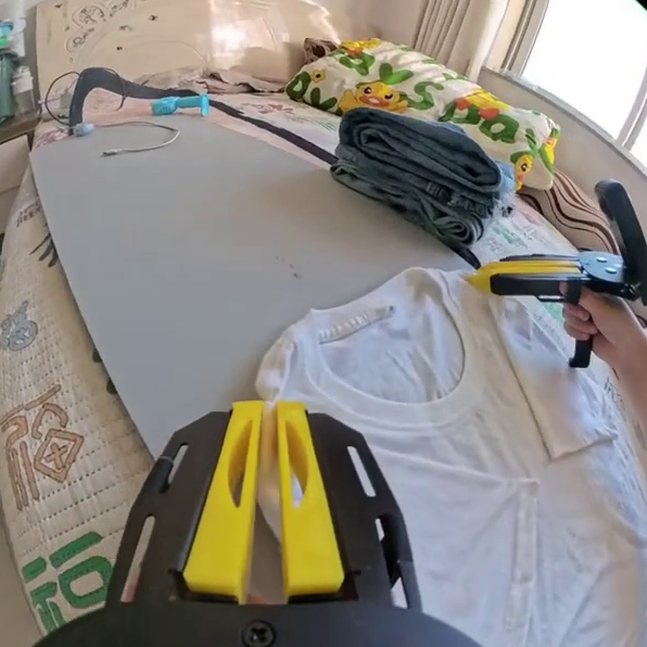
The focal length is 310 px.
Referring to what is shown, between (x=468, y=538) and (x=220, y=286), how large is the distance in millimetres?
337

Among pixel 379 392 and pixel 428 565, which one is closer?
pixel 428 565

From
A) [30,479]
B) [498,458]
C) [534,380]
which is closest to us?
[30,479]

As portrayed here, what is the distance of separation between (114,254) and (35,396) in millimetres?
195

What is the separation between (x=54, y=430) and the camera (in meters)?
0.177

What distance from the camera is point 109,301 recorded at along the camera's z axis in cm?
26.3

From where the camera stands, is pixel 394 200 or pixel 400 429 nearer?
pixel 400 429

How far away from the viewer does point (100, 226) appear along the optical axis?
35.1cm

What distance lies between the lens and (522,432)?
0.297 metres

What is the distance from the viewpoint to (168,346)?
0.803ft

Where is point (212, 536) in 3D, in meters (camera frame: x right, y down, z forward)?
(-0.025, 0.049, 0.056)

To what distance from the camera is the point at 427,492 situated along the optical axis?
8.55 inches

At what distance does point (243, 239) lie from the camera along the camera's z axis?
1.269 ft

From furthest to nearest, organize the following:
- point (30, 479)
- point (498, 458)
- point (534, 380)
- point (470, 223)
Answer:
point (470, 223) > point (534, 380) > point (498, 458) > point (30, 479)

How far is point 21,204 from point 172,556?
2.509 feet

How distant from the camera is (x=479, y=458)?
25.4 cm

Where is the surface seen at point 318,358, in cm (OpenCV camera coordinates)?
(-0.4, 3.0, 26.3)

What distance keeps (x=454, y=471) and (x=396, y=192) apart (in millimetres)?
500

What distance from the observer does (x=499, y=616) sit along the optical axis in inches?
6.06

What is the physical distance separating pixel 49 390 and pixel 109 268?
0.517 ft

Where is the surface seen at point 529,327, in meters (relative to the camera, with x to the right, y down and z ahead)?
(0.315, -0.010, 0.420)

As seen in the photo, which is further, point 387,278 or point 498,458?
point 387,278

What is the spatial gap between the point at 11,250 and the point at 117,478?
0.470 metres
